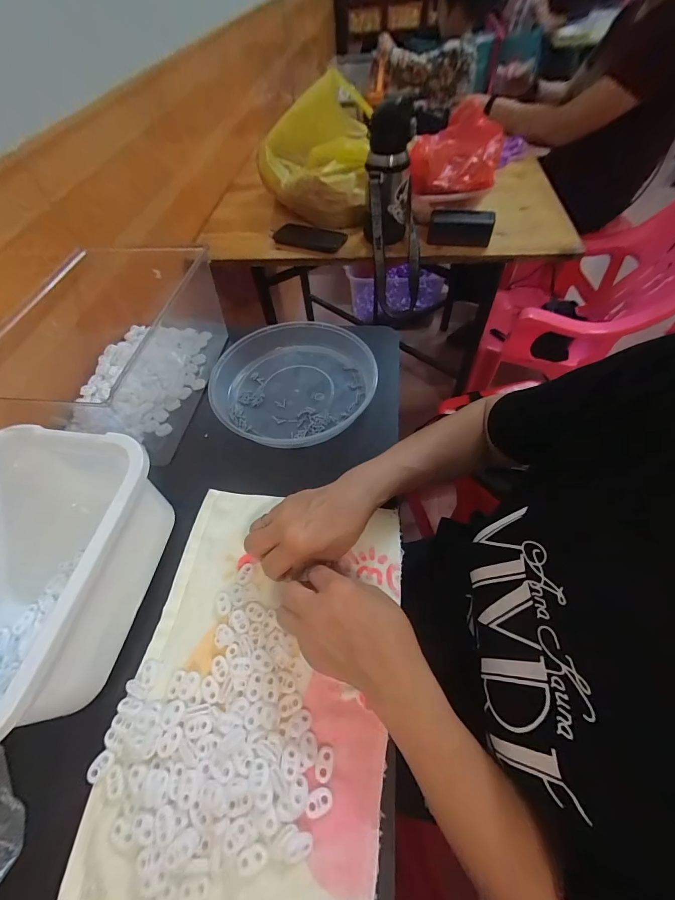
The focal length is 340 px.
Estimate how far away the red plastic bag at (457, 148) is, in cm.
72.6
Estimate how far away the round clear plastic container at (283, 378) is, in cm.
50.7
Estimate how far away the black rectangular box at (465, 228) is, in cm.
72.6
